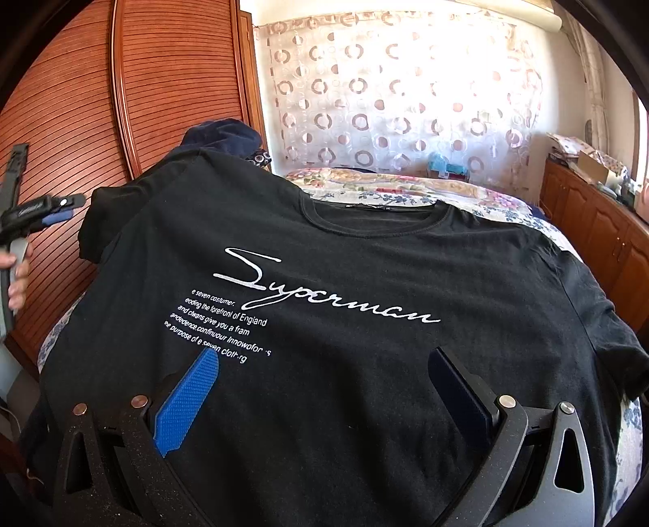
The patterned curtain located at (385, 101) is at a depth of 1.5 m.
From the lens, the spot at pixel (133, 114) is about 0.6 m away.
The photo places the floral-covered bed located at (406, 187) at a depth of 1.1 m.
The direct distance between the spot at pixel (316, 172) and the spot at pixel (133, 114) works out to 1.0 m.
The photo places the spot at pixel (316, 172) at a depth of 1.3 m.
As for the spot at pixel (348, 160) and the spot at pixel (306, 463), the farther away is the spot at pixel (348, 160).
